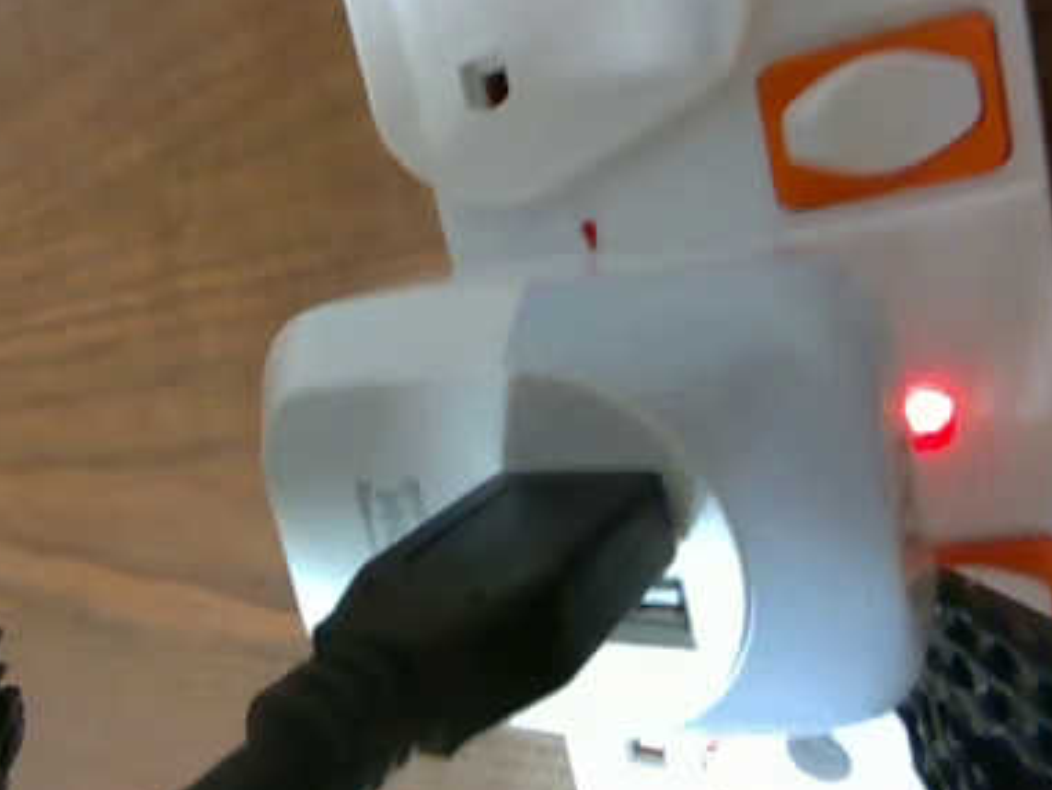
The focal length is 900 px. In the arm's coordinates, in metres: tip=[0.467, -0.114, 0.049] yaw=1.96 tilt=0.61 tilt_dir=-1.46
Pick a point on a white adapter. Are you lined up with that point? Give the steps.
White adapter: pixel (691, 371)
Going straight down, the gripper lands at: (616, 491)
Gap right in the picture: about 0.025 m
Gap up in the picture: about 0.038 m
Picture right, in the arm's axes = (cos(yaw), sin(yaw)) = (cos(1.96), sin(1.96)) = (-0.379, 0.925)
Picture up, in the arm's axes = (-sin(yaw), cos(yaw)) = (-0.925, -0.379)
Move = gap right * picture right + gap up * picture up = 0.025 * (-0.379, 0.925) + 0.038 * (-0.925, -0.379) = (-0.045, 0.009) m
Target = tip + move = (0.467, -0.114) + (-0.045, 0.009) = (0.422, -0.105) m
Length of the move = sqrt((-0.045)^2 + 0.009^2) = 0.046 m
Lined up (within 0.02 m)? 0.046 >= 0.02, so no
